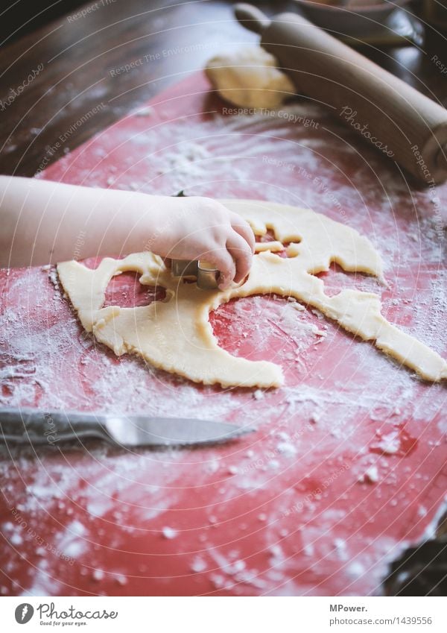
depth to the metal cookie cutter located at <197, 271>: 0.74m
